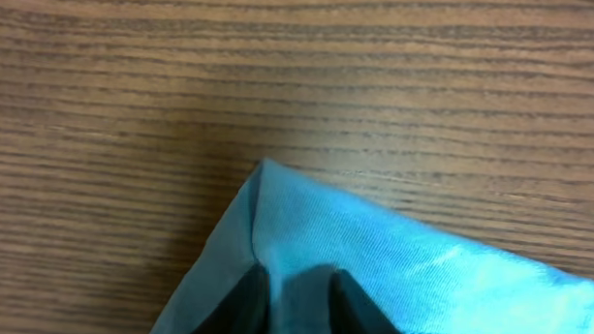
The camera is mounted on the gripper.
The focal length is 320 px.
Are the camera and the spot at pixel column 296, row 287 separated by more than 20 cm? No
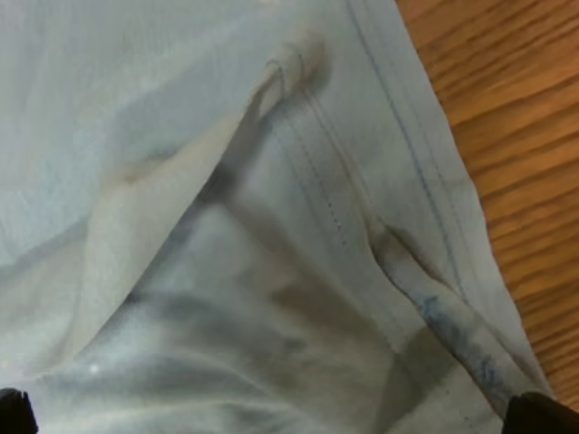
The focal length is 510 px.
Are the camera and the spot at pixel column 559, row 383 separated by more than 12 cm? Yes
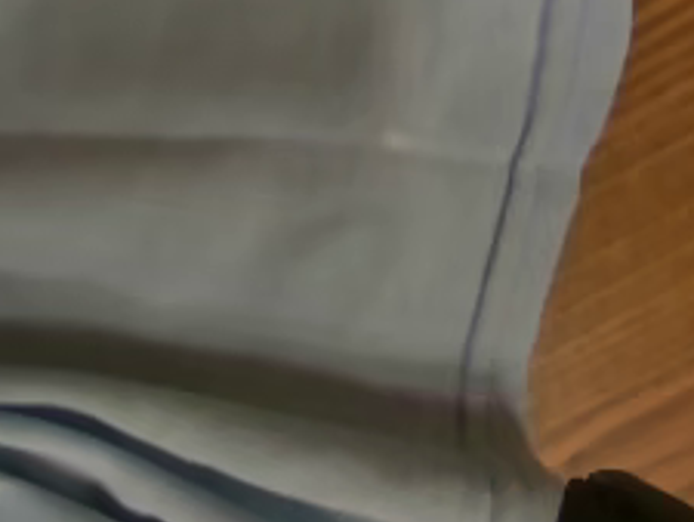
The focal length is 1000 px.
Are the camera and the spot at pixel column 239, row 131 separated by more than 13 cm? Yes
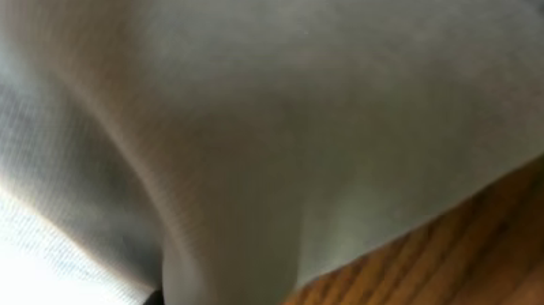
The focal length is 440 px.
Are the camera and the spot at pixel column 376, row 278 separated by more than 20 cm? No
